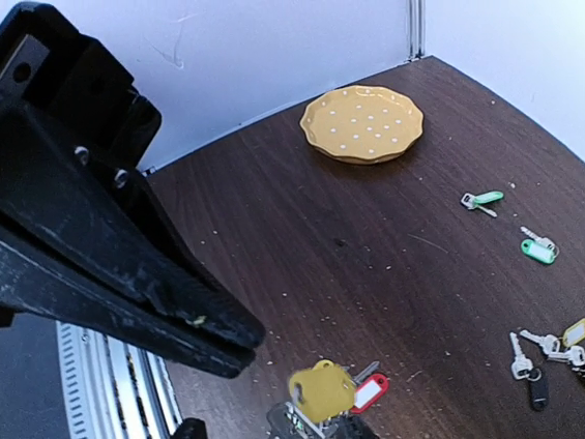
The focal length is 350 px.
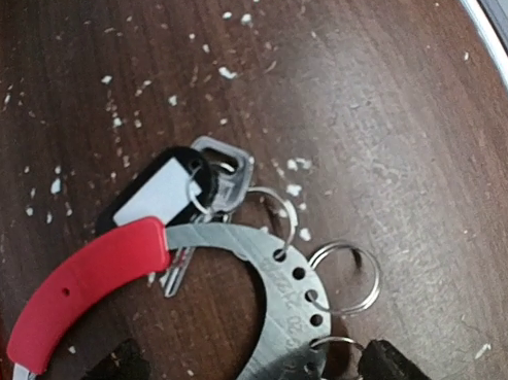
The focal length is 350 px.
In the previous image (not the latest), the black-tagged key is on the right.
